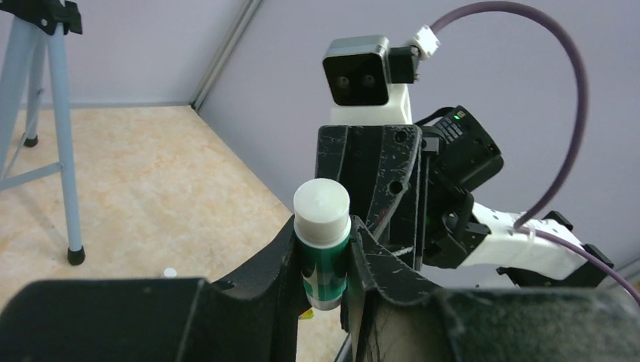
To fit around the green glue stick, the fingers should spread 0.6 in.
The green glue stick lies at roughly 4.4 in from the camera.
